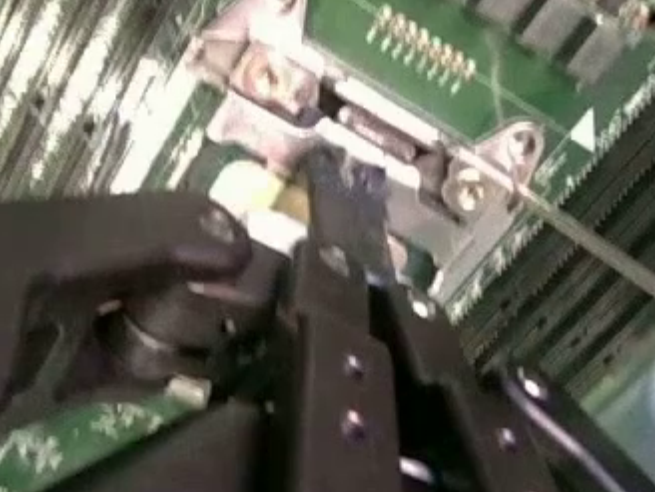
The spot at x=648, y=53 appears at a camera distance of one hundred fifty-four millimetres.
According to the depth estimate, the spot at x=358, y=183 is one hundred fifty-five millimetres from the camera.
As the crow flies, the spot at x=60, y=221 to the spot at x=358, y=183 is seventy-two millimetres.
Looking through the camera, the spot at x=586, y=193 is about one hundred sixty-six millimetres away.
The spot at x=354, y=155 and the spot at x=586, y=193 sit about forty-nine millimetres from each other.
